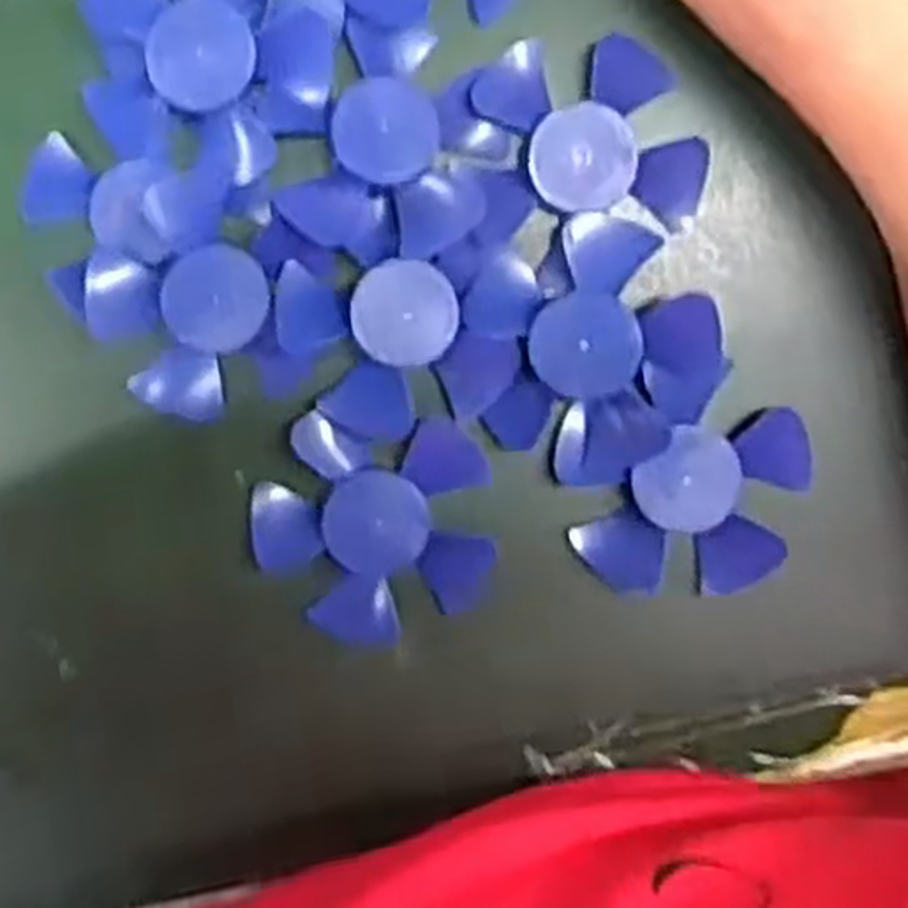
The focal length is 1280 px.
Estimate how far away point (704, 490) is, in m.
0.366
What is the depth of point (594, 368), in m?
0.366
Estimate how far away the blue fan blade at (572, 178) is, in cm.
36.9
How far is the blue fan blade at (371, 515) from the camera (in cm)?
37.9
